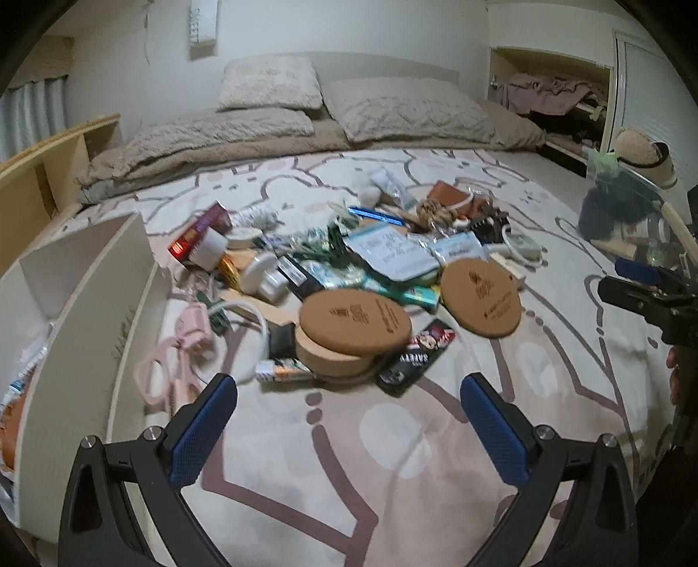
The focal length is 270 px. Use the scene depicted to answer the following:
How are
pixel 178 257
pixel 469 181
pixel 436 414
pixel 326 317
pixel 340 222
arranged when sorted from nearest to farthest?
pixel 436 414 → pixel 326 317 → pixel 178 257 → pixel 340 222 → pixel 469 181

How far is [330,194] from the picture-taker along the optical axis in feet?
1.53

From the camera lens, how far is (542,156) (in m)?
0.92

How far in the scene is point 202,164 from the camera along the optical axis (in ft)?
2.11

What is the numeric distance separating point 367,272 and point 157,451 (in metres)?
0.26

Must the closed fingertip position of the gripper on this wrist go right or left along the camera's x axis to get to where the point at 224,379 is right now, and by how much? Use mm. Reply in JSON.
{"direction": "left", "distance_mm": 50}

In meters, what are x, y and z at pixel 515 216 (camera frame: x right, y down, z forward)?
(0.342, -0.168, 0.444)

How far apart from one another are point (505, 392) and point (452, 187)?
0.38 metres

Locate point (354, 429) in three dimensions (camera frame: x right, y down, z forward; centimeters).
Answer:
(0.6, 9.2, 17.4)

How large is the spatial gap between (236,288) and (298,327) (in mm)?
104

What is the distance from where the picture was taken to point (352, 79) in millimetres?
850

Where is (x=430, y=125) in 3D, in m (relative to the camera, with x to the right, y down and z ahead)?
(0.308, -0.633, 0.793)

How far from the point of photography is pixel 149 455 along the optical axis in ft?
0.17

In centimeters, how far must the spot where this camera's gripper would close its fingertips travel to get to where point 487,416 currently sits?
7.2

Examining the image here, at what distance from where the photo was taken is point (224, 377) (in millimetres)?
100

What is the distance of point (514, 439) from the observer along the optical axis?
63mm

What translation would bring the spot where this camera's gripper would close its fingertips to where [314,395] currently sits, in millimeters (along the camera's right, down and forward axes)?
(-24, 39, 65)

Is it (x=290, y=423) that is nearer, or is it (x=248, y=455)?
(x=248, y=455)

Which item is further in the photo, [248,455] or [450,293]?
[450,293]

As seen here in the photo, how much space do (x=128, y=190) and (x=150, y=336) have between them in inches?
27.78

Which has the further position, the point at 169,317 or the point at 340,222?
the point at 340,222

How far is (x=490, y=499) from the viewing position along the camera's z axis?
12.0 cm

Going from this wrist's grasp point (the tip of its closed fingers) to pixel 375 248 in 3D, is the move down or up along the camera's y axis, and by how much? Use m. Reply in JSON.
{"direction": "up", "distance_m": 0.091}

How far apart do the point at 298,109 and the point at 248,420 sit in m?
0.99

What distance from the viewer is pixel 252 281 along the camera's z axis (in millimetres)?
258

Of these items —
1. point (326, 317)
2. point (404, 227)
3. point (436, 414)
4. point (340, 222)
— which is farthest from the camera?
point (340, 222)

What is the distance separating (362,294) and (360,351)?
0.271ft
